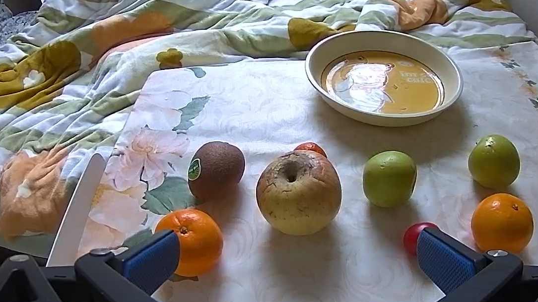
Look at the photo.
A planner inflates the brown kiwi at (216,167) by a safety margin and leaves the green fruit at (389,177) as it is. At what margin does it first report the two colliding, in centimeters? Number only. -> 10.7
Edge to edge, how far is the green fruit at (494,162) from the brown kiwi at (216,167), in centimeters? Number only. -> 21.6
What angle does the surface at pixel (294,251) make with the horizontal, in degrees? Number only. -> 0
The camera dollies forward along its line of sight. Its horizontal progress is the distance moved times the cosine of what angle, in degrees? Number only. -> 45
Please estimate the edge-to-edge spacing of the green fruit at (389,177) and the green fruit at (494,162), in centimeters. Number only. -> 6.9
